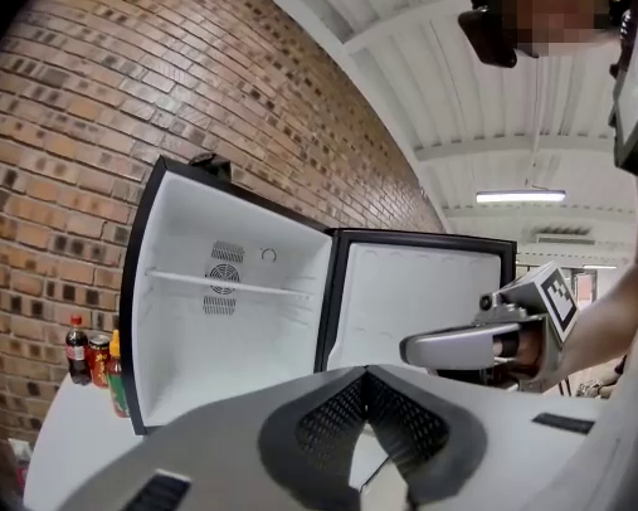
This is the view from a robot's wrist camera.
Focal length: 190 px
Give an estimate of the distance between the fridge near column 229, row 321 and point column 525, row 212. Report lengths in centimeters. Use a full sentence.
Going straight from the fridge near column 229, row 321 to point column 525, row 212 covers 377.8 cm.
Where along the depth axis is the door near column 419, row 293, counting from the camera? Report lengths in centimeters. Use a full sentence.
The camera sees the door near column 419, row 293 at a depth of 33.9 cm.
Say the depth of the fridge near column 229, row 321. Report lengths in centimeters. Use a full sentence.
Along the camera's viewing axis, the fridge near column 229, row 321 is 53.5 cm out.
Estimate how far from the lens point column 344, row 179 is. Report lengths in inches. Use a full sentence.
Measured from the camera, point column 344, row 179 is 44.4 in away.
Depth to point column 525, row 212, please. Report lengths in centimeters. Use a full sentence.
From where the picture was taken, point column 525, row 212 is about 189.7 cm away.
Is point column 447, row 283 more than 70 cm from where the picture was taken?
no
